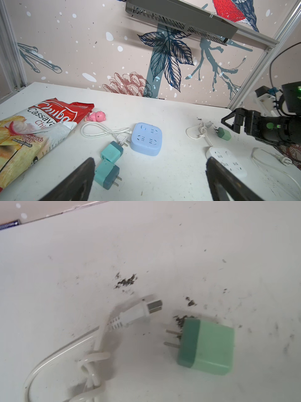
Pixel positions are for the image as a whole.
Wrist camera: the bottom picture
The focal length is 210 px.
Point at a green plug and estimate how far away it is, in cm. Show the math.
Location: (206, 347)
Edge pixels: (179, 339), (233, 352)
Size in the image = √((233 − 179)² + (352 − 339)²) = 56 px
Physical size ≈ 4.8 cm
Depth = focal length × physical size / size in the image = 210 × 4.8 / 56 = 18.0 cm
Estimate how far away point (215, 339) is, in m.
0.191
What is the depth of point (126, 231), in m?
0.290
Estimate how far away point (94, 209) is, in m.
0.314
